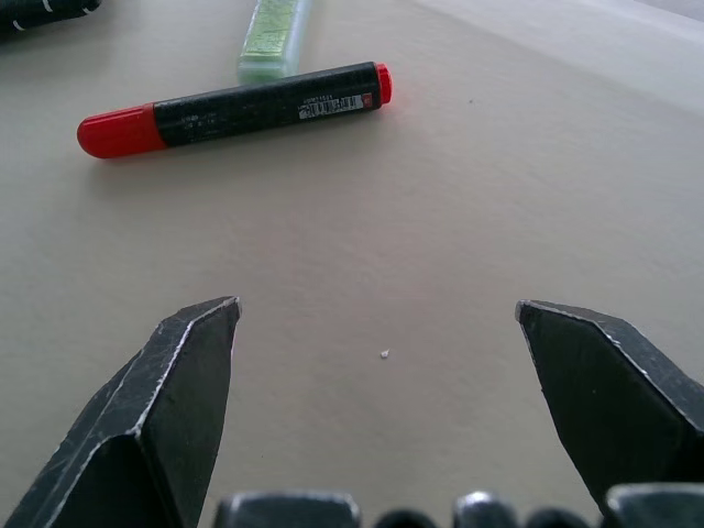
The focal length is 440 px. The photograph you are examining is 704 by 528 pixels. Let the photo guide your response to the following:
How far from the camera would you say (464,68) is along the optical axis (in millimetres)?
200

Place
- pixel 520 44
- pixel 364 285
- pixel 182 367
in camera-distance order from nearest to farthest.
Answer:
pixel 182 367 → pixel 364 285 → pixel 520 44

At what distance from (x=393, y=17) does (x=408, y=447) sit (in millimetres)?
203

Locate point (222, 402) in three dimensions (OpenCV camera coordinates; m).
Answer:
(-0.025, 0.028, 0.087)

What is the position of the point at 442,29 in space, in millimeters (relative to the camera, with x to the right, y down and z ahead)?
(48, -117, 214)

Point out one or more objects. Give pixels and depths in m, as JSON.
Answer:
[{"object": "marker", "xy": [230, 109], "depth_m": 0.178}]

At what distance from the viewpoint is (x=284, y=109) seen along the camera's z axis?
181mm

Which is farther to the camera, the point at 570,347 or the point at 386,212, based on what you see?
the point at 386,212

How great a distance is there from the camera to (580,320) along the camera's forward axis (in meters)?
0.08

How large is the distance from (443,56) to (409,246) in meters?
0.11

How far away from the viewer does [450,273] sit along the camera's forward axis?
14.9cm

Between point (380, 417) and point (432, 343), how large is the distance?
0.03 meters

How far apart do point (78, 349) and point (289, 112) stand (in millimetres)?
119

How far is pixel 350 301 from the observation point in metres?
0.14

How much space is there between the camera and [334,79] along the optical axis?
17.9cm

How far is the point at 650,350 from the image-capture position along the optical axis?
0.07 m

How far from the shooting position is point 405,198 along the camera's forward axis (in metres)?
0.17

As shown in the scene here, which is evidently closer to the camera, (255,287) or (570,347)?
(570,347)
